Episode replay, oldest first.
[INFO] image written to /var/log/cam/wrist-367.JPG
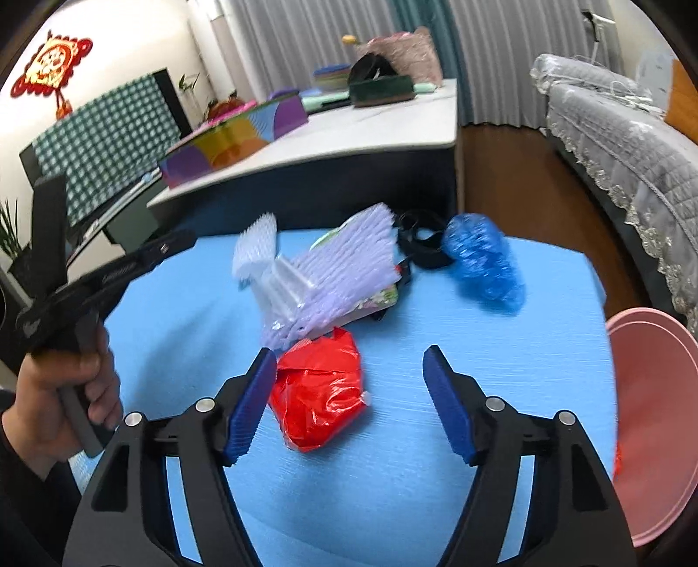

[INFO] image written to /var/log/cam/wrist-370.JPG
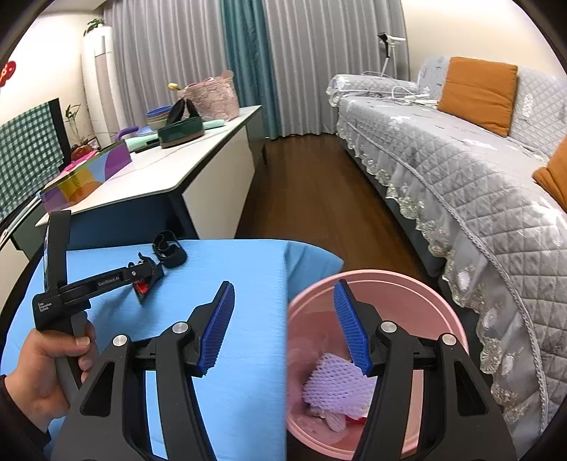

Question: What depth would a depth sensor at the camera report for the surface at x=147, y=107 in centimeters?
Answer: approximately 165.1 centimeters

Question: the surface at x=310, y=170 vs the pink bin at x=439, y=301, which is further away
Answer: the surface at x=310, y=170

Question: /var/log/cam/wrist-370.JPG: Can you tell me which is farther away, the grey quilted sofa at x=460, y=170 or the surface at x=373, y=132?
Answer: the surface at x=373, y=132

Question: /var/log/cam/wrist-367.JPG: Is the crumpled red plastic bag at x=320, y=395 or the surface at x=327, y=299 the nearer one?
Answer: the crumpled red plastic bag at x=320, y=395

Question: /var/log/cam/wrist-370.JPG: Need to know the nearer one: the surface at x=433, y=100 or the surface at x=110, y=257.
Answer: the surface at x=110, y=257

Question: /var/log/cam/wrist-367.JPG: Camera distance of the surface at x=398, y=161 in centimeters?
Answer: approximately 22.7 centimeters

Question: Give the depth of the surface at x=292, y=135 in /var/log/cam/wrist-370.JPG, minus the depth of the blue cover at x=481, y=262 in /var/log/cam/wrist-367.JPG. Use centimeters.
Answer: 183.0 centimeters

